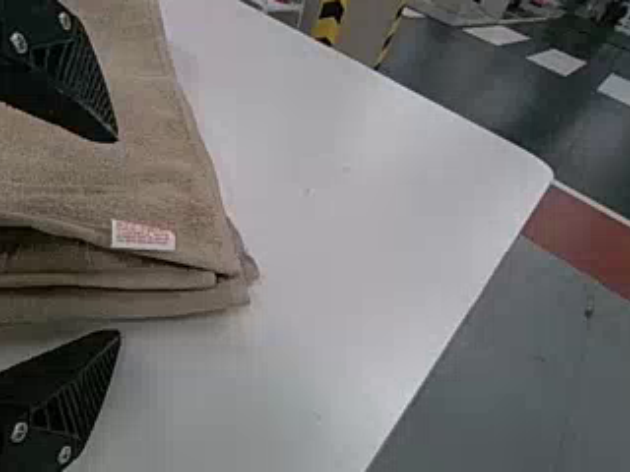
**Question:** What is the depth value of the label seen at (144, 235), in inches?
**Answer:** 7.6 in

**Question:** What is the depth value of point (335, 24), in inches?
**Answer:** 90.7 in

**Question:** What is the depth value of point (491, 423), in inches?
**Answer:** 49.6 in

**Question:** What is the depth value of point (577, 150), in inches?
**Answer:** 135.5 in

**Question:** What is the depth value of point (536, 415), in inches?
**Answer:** 52.4 in

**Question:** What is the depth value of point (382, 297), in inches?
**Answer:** 10.3 in

